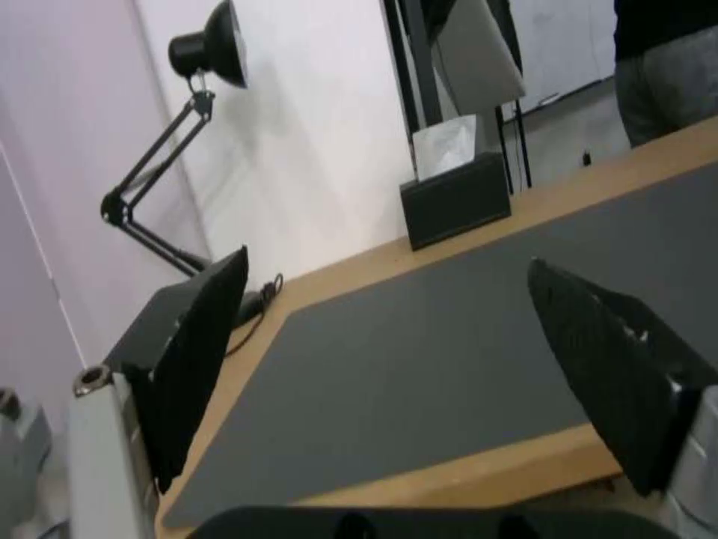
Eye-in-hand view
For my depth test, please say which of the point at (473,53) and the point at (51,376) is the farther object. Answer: the point at (473,53)
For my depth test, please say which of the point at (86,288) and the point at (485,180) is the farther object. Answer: the point at (86,288)
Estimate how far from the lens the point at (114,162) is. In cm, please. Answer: about 87.2 cm
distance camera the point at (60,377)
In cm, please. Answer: about 89.0 cm
